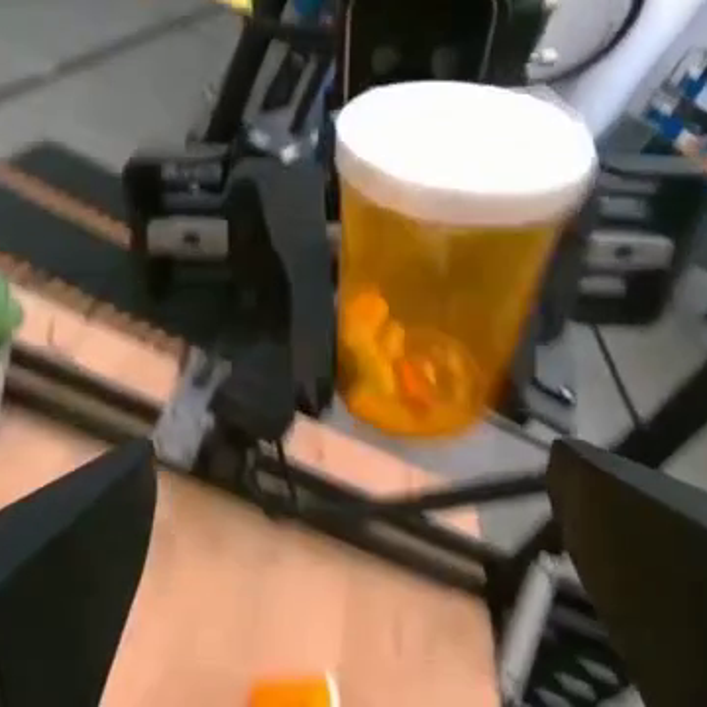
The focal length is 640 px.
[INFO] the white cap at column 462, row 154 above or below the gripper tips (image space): Above.
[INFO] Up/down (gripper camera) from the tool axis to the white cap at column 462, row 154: Up.
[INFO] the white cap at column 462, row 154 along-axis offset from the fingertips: 2 centimeters.
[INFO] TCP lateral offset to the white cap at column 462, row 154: 2 centimeters to the right.
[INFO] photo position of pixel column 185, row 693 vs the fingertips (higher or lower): Lower.
